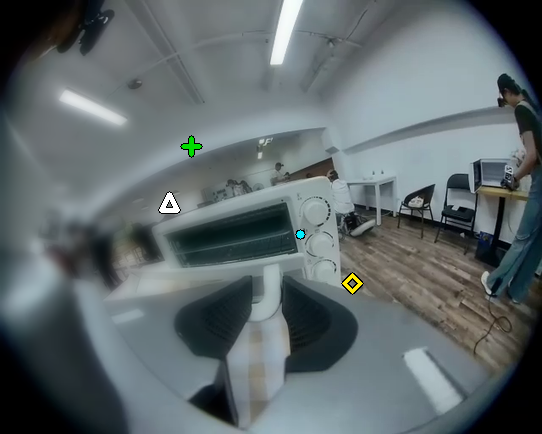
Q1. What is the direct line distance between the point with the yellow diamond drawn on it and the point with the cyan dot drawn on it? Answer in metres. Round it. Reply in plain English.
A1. The 3D distance between the point with the yellow diamond drawn on it and the point with the cyan dot drawn on it comes to 1.3 meters.

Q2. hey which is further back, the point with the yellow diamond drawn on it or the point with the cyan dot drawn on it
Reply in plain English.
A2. In terms of distance to the camera, between the point with the yellow diamond drawn on it and the point with the cyan dot drawn on it the larger belongs to the point with the yellow diamond drawn on it.

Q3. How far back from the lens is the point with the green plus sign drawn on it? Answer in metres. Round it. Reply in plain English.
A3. In camera coordinates, the point with the green plus sign drawn on it has a depth of 2.3 meters.

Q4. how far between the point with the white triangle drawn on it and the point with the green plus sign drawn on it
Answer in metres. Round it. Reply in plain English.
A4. The point with the green plus sign drawn on it lies at a distance from the point with the white triangle drawn on it of about 3.0 meters.

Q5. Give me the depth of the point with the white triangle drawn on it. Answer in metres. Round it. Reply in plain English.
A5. The depth of the point with the white triangle drawn on it is 4.2 meters.

